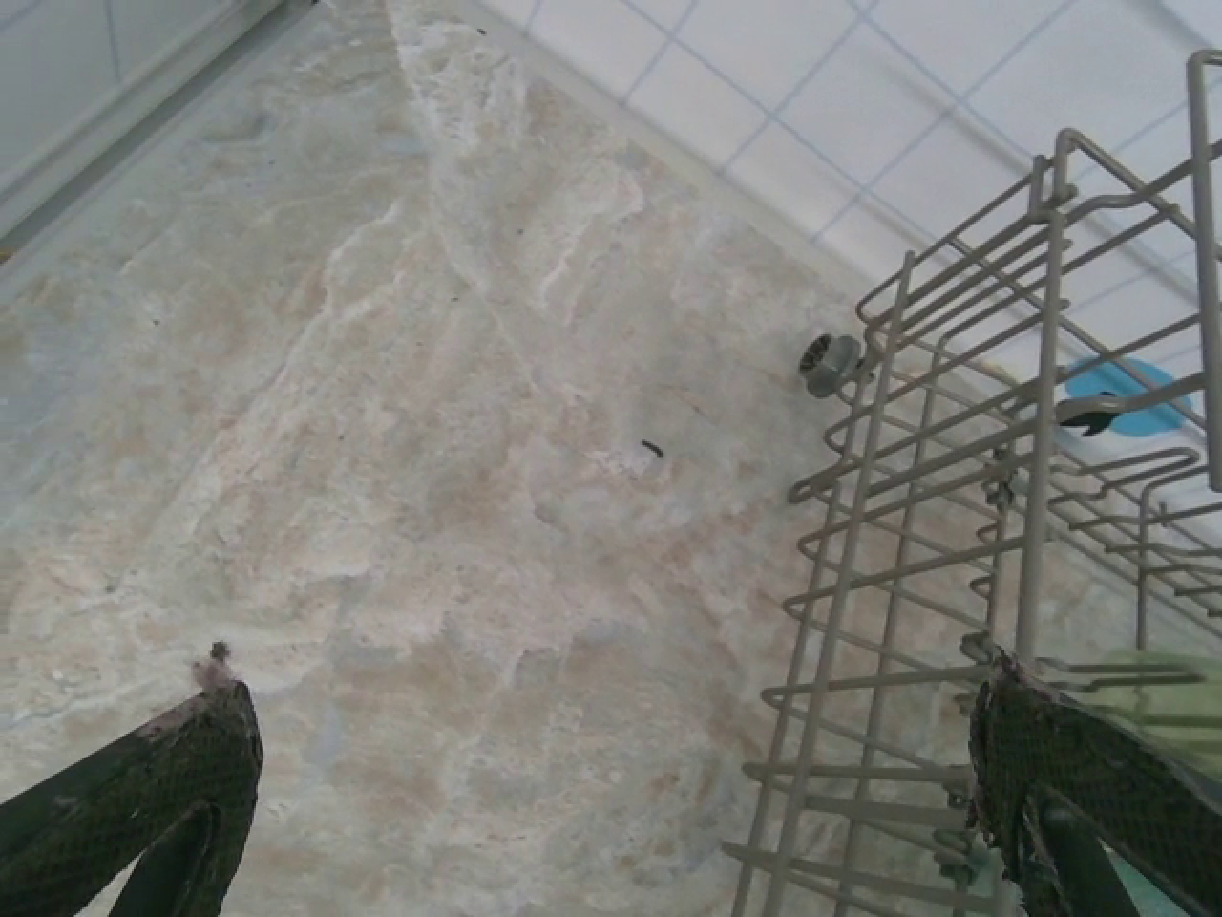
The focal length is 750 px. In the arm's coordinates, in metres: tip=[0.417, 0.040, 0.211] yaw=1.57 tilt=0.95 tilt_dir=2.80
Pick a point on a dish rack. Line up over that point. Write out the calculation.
Dish rack: pixel (982, 524)
Going straight down, the gripper lands at: (375, 755)
Error right in the image ≈ 0.328 m
Error up in the image ≈ 0.125 m
Image right, in the arm's axes = (cos(yaw), sin(yaw)) = (cos(1.57), sin(1.57)) = (0.001, 1.000)
Image up, in the arm's axes = (-sin(yaw), cos(yaw)) = (-1.000, 0.001)
Move = error right × image right + error up × image up = 0.328 × (0.001, 1.000) + 0.125 × (-1.000, 0.001) = (-0.125, 0.328) m
Target = tip + move = (0.417, 0.040) + (-0.125, 0.328) = (0.292, 0.368) m
Length of the move = √((-0.125)² + 0.328²) = 0.351 m
Lined up before moving (within 0.02 m)? 0.351 ≥ 0.02, so no
